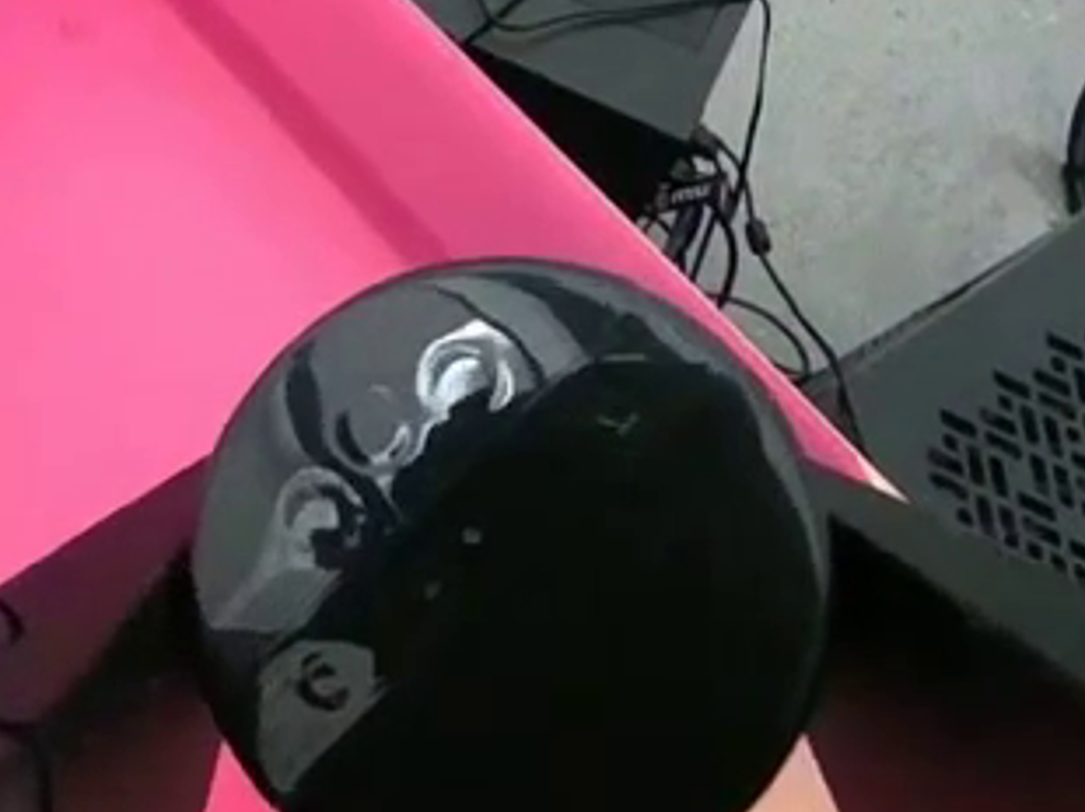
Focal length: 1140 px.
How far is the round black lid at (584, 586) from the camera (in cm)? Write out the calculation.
Real size: about 4.2 cm
Opposite edges: (194, 586), (824, 586)
Size in the image = 824 - 194 = 630 px
Distance = focal length * real size / size in the image = 1140 * 4.2 / 630 = 7.6 cm
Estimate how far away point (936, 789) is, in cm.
7.7
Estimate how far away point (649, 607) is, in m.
0.075
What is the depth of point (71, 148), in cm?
21.0
